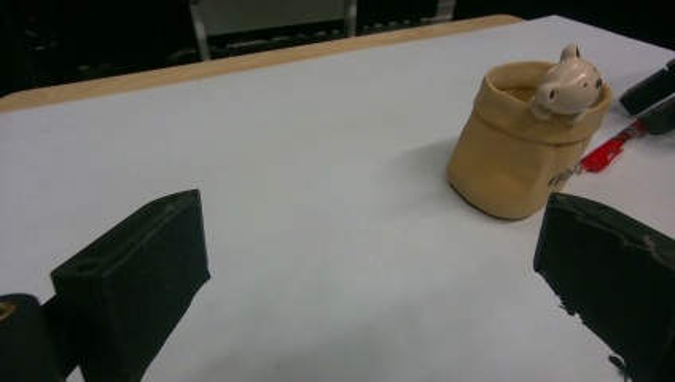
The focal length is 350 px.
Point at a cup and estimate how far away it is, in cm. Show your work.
Location: (510, 150)
Endpoints: (486, 213), (570, 45)
Apparent span = √((570 − 486)² + (213 − 45)²) = 188 px
Physical span ≈ 10.5 cm
Depth = focal length × physical span / apparent span = 350 × 10.5 / 188 = 19.5 cm
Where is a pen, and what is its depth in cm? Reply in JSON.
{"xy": [605, 150], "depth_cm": 27.5}
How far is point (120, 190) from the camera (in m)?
0.243
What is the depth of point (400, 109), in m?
0.337
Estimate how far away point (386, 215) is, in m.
0.230
